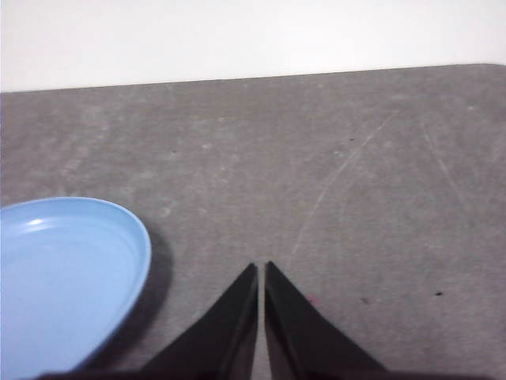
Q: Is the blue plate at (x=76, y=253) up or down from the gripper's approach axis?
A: down
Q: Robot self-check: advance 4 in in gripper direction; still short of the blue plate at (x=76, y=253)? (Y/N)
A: Y
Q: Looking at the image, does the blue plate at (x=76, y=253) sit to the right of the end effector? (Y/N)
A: N
